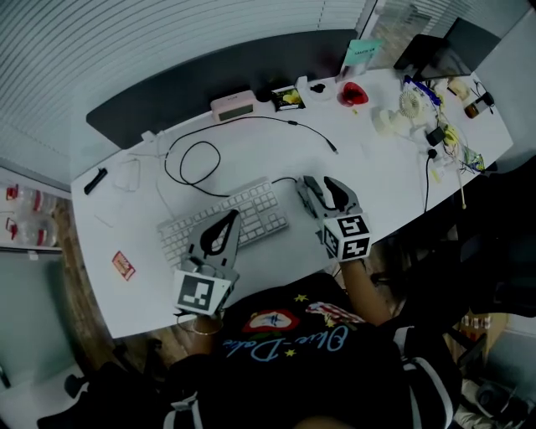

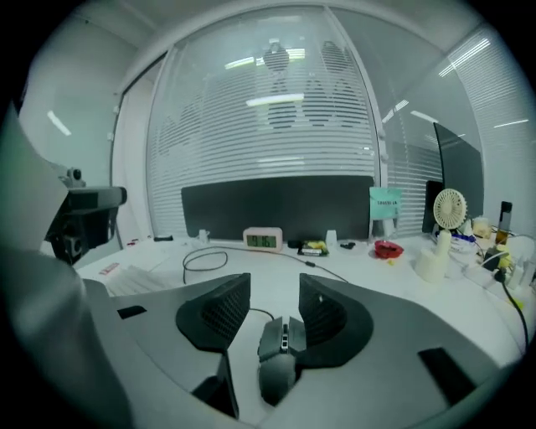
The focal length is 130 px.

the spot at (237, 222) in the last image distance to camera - 49.0 cm
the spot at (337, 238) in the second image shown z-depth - 43.3 cm
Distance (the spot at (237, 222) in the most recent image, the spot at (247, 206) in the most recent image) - 7.9 cm
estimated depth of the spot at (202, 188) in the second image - 49.0 cm
